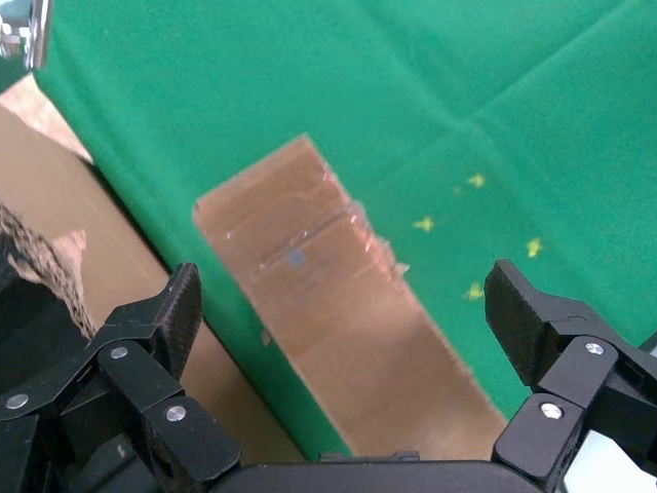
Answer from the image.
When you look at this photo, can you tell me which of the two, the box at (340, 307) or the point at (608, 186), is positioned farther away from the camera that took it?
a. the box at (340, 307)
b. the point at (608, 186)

b.

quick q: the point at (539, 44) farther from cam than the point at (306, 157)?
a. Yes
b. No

a.

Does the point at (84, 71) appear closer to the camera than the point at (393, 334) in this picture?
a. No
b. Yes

a.

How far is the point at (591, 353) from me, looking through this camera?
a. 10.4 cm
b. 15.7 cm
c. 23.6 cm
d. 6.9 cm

a.

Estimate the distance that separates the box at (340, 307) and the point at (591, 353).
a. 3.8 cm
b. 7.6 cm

b.

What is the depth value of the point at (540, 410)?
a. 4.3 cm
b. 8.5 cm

b.

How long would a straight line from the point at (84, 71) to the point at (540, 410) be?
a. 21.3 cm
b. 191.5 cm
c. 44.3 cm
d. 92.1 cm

c.

